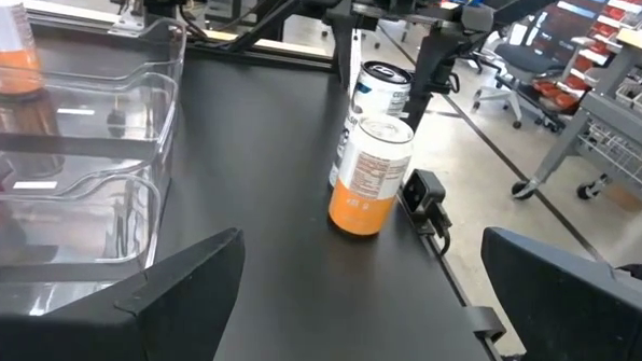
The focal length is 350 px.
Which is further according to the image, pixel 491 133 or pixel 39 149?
pixel 491 133

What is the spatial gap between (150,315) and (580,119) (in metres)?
2.32

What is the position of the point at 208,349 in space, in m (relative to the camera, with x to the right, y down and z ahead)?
(-0.027, 0.041, 0.085)

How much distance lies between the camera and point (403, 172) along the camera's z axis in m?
0.34

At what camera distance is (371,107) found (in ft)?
1.19

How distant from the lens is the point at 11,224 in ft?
0.84

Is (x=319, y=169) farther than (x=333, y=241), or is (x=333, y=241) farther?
(x=319, y=169)

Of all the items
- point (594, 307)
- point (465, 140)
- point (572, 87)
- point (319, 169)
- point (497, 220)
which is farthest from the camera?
point (572, 87)

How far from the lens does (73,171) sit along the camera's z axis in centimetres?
36.8

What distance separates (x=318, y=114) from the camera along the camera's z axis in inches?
23.28

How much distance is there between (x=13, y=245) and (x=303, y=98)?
45.2 cm

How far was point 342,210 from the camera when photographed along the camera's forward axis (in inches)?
14.42

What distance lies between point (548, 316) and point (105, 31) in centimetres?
77.9

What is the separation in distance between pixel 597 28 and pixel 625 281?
13.266ft

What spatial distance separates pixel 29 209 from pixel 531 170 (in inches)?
112.34

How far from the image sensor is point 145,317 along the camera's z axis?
61mm

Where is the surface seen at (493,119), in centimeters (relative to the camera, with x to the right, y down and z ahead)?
(160.0, -56.8, 316.5)

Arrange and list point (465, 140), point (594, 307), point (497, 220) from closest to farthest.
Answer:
point (594, 307) < point (497, 220) < point (465, 140)

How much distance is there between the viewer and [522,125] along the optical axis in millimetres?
3183

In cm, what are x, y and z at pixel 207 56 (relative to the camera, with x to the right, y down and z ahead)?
(-22.1, -24.2, 68.9)

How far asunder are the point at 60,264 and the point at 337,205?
24.5 cm

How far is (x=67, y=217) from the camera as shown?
0.25 m

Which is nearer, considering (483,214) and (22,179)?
(22,179)
